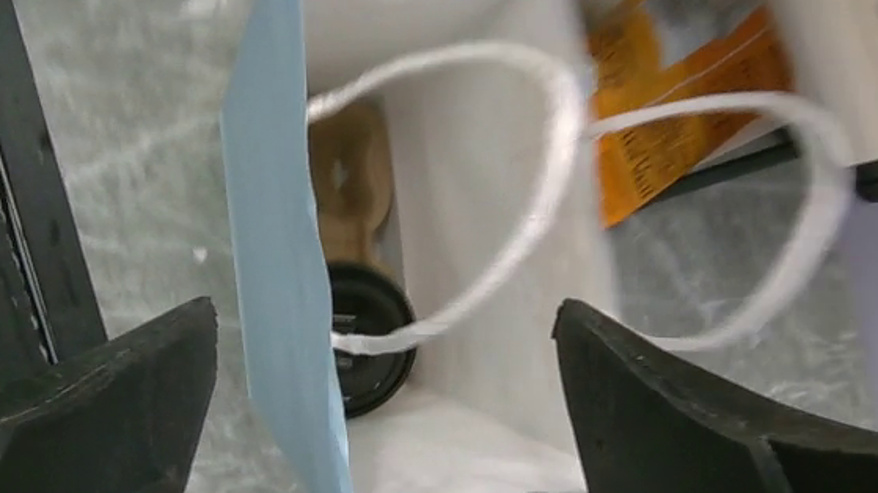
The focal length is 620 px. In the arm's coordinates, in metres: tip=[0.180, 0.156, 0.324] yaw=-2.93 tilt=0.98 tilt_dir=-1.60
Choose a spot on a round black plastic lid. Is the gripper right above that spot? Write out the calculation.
Round black plastic lid: at (371, 303)
Where the gripper would land: (259, 286)
Gap right in the picture ≈ 0.050 m
Gap up in the picture ≈ -0.008 m
Picture right, in the arm's axes = (cos(yaw), sin(yaw)) = (cos(-2.93), sin(-2.93)) = (-0.978, -0.210)
Picture up, in the arm's axes = (-sin(yaw), cos(yaw)) = (0.210, -0.978)
Move = gap right · picture right + gap up · picture up = 0.050 · (-0.978, -0.210) + (-0.008) · (0.210, -0.978) = (-0.051, -0.003) m
Target = tip + move = (0.180, 0.156) + (-0.051, -0.003) = (0.129, 0.153) m
Distance to move = √((-0.051)² + (-0.003)²) = 0.051 m
Lined up (within 0.02 m)? 0.051 ≥ 0.02, so no
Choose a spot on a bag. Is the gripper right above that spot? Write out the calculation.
Bag: at (426, 0)
Where the gripper would land: (259, 286)
Gap right in the picture ≈ 0.046 m
Gap up in the picture ≈ 0.126 m
Picture right, in the arm's axes = (cos(yaw), sin(yaw)) = (cos(-2.93), sin(-2.93)) = (-0.978, -0.210)
Picture up, in the arm's axes = (-sin(yaw), cos(yaw)) = (0.210, -0.978)
Move = gap right · picture right + gap up · picture up = 0.046 · (-0.978, -0.210) + 0.126 · (0.210, -0.978) = (-0.019, -0.133) m
Target = tip + move = (0.180, 0.156) + (-0.019, -0.133) = (0.161, 0.023) m
Distance to move = √((-0.019)² + (-0.133)²) = 0.134 m
Lined up (within 0.02 m)? 0.134 ≥ 0.02, so no
